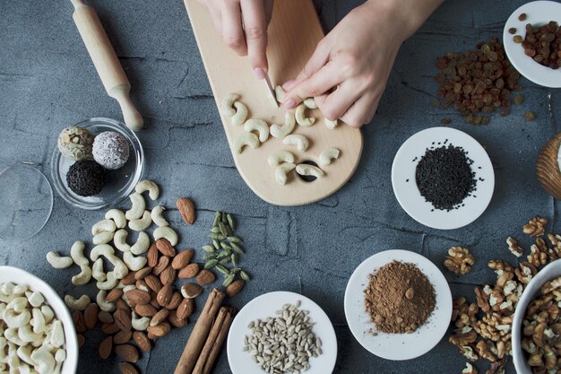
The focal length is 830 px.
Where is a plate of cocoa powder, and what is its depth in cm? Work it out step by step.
Pixel: (398, 304)
Endpoints: (384, 251), (413, 358)
Span in the image = sqrt((413 - 384)^2 + (358 - 251)^2) = 111 px
Real span ≈ 10.1 cm
Depth = focal length * real span / span in the image = 830 * 10.1 / 111 = 75.5 cm
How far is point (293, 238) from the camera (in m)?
0.80
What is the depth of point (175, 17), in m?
0.82
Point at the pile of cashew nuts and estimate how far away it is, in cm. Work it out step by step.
Pixel: (115, 247)
Endpoints: (72, 308), (158, 187)
Span in the image = sqrt((158 - 72)^2 + (308 - 187)^2) = 148 px
Real span ≈ 14.0 cm
Depth = focal length * real span / span in the image = 830 * 14.0 / 148 = 78.5 cm
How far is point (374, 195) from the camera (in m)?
0.80
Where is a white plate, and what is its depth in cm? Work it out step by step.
Pixel: (397, 340)
Endpoints: (356, 269), (434, 345)
Span in the image = sqrt((434 - 356)^2 + (345 - 269)^2) = 109 px
Real span ≈ 10.0 cm
Depth = focal length * real span / span in the image = 830 * 10.0 / 109 = 76.1 cm
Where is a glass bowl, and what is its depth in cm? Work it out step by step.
Pixel: (113, 178)
Endpoints: (64, 199), (139, 141)
Span in the image = sqrt((139 - 64)^2 + (199 - 141)^2) = 95 px
Real span ≈ 9.1 cm
Depth = focal length * real span / span in the image = 830 * 9.1 / 95 = 79.5 cm
